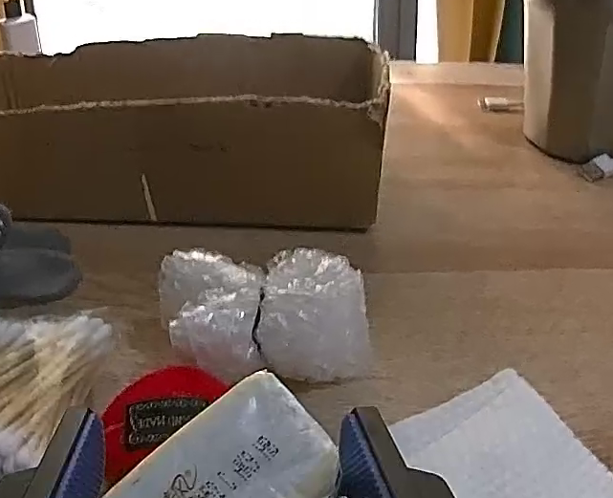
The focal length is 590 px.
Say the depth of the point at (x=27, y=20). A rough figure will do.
16 inches.
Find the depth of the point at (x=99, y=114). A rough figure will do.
10 inches.
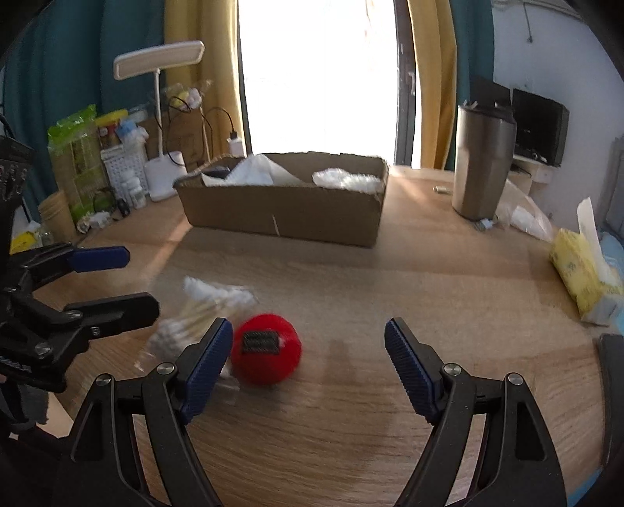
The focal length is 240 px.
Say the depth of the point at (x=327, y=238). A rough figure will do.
10 inches.
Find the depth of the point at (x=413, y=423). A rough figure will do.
4 inches.
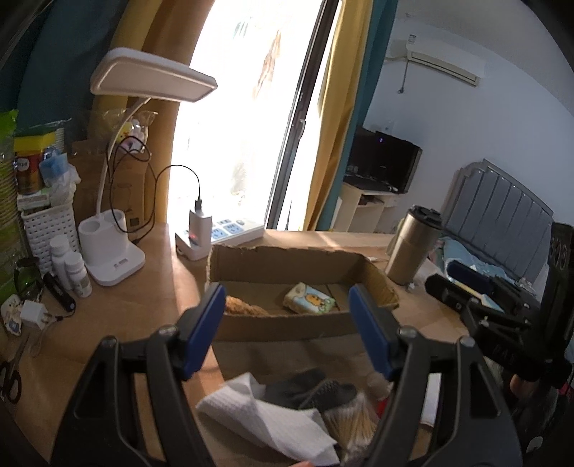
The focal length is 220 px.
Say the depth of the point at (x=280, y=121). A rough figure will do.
47 inches.
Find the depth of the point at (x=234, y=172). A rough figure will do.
55 inches.
